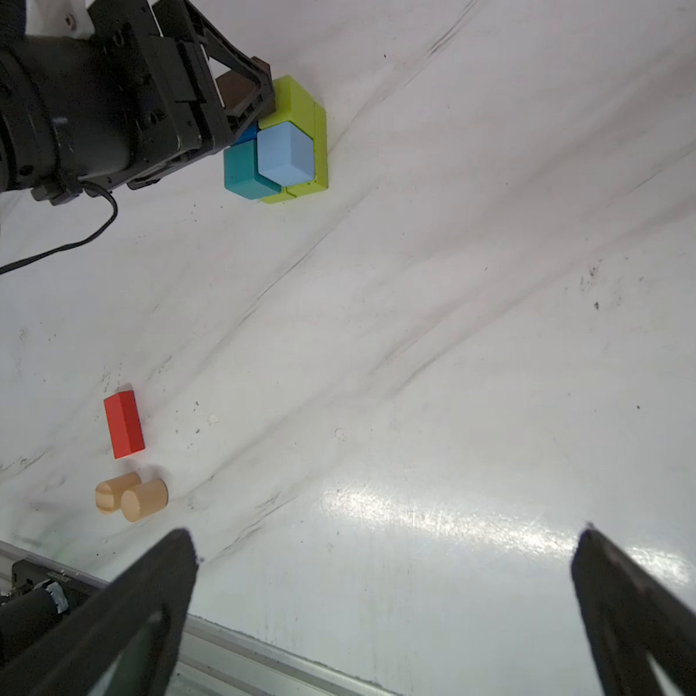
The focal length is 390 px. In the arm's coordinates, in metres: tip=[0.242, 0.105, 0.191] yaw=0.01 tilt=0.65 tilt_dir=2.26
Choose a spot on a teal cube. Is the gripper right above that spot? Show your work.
Teal cube: at (245, 171)
Going straight down, the gripper lands at: (494, 418)
Gap right in the picture ~ -0.170 m
Gap up in the picture ~ 0.166 m
Picture right, in the arm's axes = (cos(yaw), sin(yaw)) = (cos(0.01), sin(0.01)) = (1.000, 0.010)
Picture up, in the arm's axes = (-sin(yaw), cos(yaw)) = (-0.010, 1.000)
Move = gap right * picture right + gap up * picture up = -0.170 * (1.000, 0.010) + 0.166 * (-0.010, 1.000) = (-0.172, 0.164) m
Goal = tip + move = (0.242, 0.105) + (-0.172, 0.164) = (0.070, 0.269) m
Length of the move = sqrt((-0.172)**2 + 0.164**2) = 0.238 m
Lined up (within 0.02 m)? 0.238 >= 0.02, so no
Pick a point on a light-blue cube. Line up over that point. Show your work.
Light-blue cube: at (285, 153)
Going straight down, the gripper lands at: (494, 418)
Gap right in the picture ~ -0.134 m
Gap up in the picture ~ 0.171 m
Picture right, in the arm's axes = (cos(yaw), sin(yaw)) = (cos(0.01), sin(0.01)) = (1.000, 0.010)
Picture up, in the arm's axes = (-sin(yaw), cos(yaw)) = (-0.010, 1.000)
Move = gap right * picture right + gap up * picture up = -0.134 * (1.000, 0.010) + 0.171 * (-0.010, 1.000) = (-0.136, 0.170) m
Goal = tip + move = (0.242, 0.105) + (-0.136, 0.170) = (0.106, 0.275) m
Length of the move = sqrt((-0.136)**2 + 0.170**2) = 0.218 m
Already lined up (within 0.02 m)? 0.218 >= 0.02, so no
